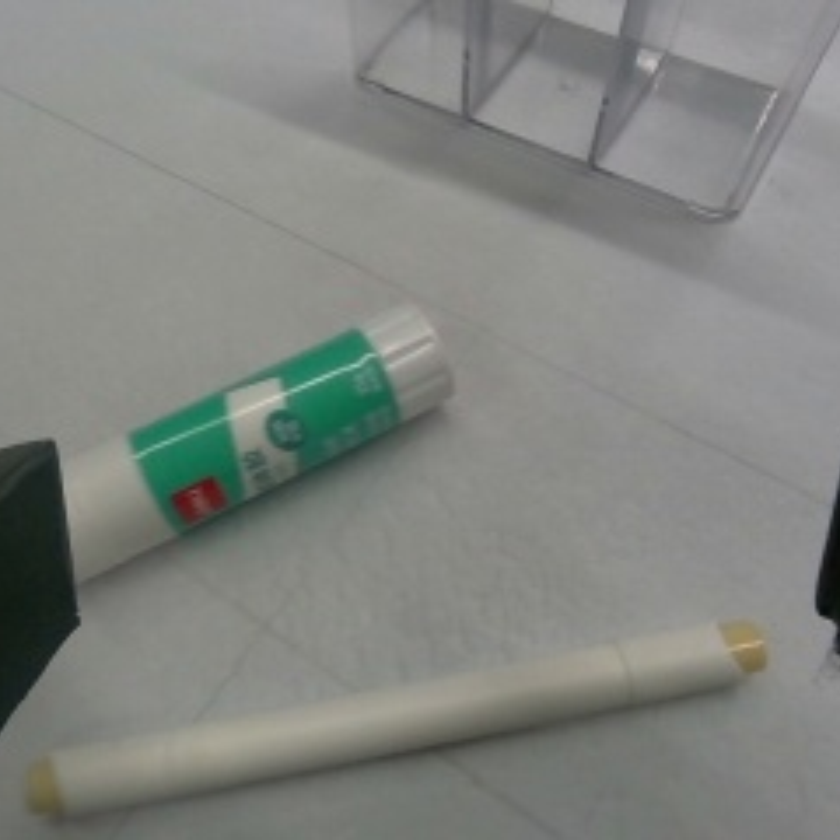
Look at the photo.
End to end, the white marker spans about 148 millimetres.
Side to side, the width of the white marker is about 12 millimetres.
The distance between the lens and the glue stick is 164 millimetres.
